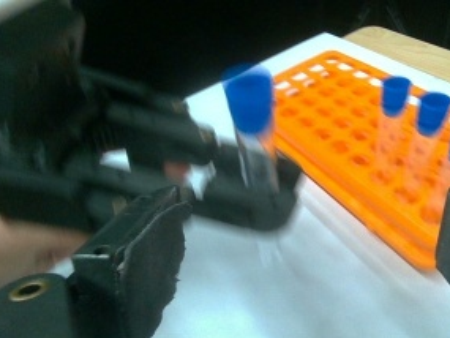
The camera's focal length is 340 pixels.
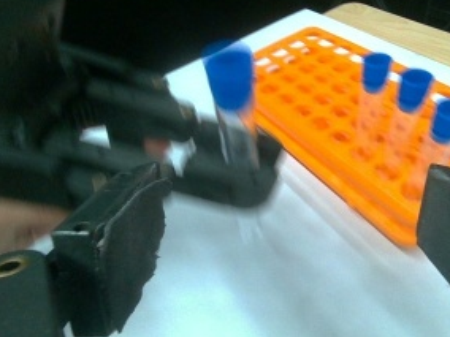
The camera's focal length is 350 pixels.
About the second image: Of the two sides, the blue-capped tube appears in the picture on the right.
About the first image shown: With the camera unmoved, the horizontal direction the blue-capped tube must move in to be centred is left.
